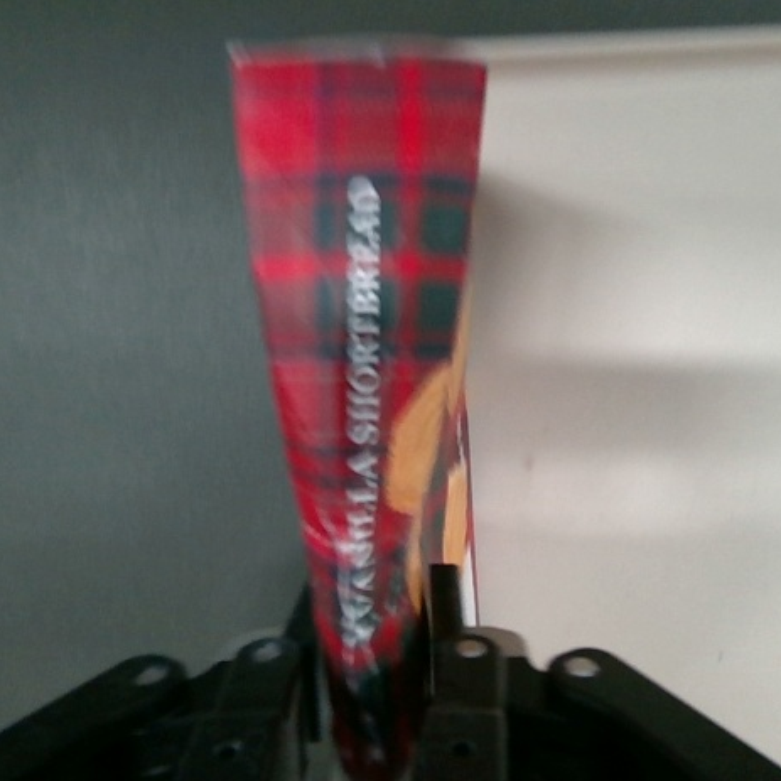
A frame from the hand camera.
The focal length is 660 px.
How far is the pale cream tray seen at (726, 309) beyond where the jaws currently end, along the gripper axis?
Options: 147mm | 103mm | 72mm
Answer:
72mm
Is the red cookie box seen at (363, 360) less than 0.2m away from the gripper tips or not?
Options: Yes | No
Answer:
Yes
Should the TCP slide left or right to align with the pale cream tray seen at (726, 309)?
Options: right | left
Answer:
right
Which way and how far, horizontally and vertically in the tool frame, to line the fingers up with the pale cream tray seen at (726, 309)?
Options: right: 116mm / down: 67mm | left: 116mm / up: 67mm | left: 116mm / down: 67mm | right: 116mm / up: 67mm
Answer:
right: 116mm / up: 67mm
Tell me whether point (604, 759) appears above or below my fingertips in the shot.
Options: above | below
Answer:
below
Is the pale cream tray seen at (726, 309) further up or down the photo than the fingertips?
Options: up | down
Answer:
up
